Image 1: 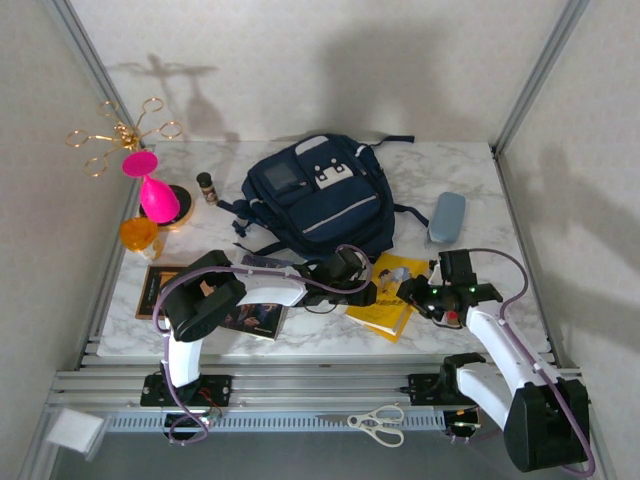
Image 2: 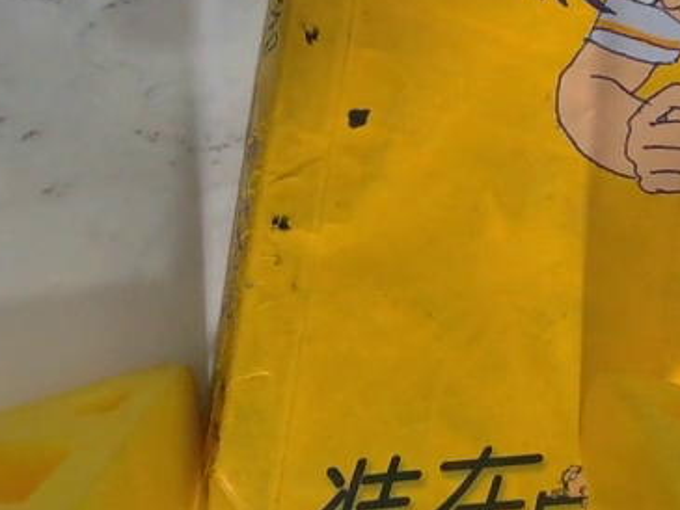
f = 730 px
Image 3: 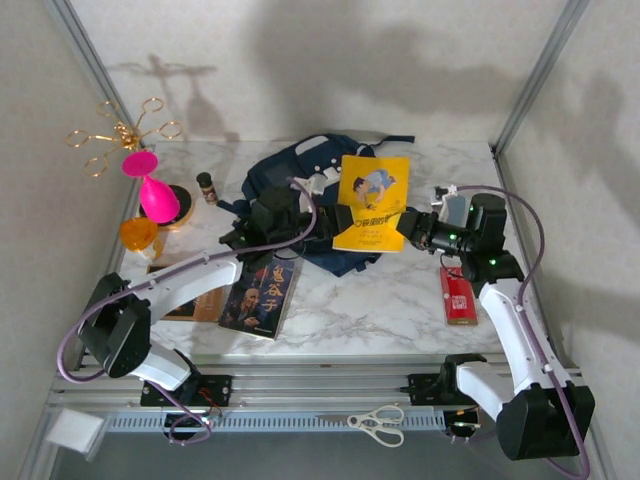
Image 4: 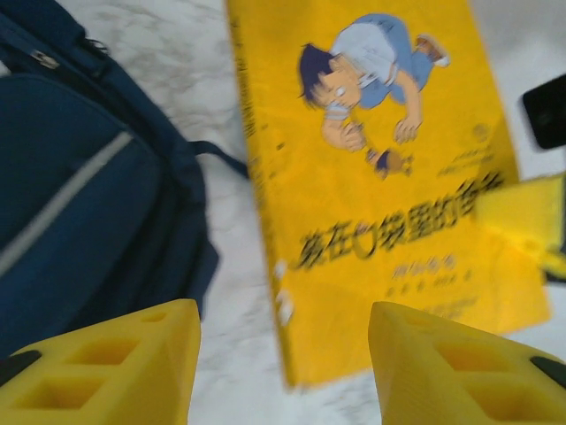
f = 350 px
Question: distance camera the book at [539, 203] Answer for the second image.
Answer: 3.8 inches

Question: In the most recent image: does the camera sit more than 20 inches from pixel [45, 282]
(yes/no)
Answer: no

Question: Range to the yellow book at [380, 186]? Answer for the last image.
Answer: 6.8 inches

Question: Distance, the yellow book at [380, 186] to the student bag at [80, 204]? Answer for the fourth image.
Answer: 8.9 inches

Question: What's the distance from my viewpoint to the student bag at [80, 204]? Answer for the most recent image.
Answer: 10.5 inches

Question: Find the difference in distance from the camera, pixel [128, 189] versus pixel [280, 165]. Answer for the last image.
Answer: 5.2 inches

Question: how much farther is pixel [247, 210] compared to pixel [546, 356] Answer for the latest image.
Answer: 14.9 inches

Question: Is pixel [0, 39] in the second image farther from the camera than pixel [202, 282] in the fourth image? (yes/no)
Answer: no

